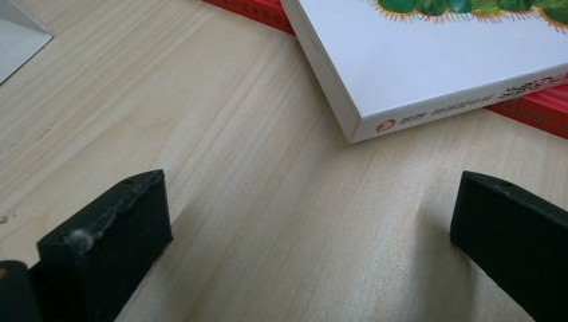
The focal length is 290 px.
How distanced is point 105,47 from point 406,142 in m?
0.141

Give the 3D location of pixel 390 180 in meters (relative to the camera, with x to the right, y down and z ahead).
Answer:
(0.038, 0.007, 0.105)

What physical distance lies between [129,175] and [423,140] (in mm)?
112

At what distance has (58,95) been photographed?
12.2 centimetres

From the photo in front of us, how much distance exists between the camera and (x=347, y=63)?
96 millimetres

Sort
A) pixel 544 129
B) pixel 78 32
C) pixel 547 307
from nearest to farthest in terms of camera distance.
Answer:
pixel 547 307, pixel 544 129, pixel 78 32

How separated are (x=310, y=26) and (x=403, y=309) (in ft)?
0.326

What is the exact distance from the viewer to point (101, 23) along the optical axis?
0.467 feet

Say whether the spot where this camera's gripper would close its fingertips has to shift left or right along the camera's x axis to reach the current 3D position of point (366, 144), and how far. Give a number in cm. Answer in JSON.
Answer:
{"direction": "right", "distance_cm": 2.2}

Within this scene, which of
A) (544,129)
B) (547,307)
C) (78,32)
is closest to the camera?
(547,307)

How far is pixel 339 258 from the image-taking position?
9.3 cm

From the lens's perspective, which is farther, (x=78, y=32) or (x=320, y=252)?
(x=78, y=32)

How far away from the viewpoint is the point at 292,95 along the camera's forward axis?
122 millimetres

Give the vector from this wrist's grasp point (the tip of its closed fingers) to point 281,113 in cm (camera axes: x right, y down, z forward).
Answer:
(-1.0, -2.7, 0.4)

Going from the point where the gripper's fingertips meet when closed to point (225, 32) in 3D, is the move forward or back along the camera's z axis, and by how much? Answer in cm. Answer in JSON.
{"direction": "forward", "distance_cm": 2.6}

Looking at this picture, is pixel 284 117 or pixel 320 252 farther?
pixel 284 117

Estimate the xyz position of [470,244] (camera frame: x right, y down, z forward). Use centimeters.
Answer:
(5.1, 2.3, 7.9)

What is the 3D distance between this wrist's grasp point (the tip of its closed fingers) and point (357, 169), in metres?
0.019

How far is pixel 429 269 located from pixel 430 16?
0.089m

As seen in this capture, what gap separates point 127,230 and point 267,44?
4.06 inches

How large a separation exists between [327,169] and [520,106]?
80mm

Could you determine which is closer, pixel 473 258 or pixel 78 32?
pixel 473 258

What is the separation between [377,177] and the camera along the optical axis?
0.346ft

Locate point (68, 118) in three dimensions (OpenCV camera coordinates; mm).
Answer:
(-87, -17, 117)

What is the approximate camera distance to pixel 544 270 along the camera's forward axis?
0.198ft

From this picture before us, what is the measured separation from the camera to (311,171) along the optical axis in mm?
107

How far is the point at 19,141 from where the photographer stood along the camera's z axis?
11.2 cm
